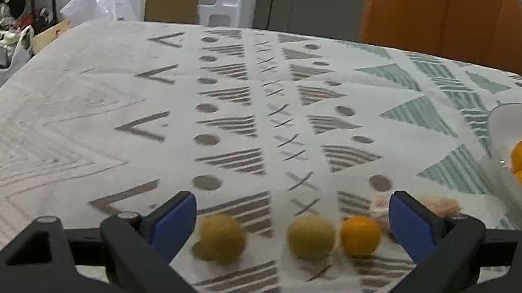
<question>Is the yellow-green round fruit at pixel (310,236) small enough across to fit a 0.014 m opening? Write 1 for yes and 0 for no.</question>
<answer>0</answer>
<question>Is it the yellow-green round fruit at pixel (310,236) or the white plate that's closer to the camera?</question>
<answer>the yellow-green round fruit</answer>
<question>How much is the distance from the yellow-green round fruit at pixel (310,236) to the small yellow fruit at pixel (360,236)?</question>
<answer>0.030 m</answer>
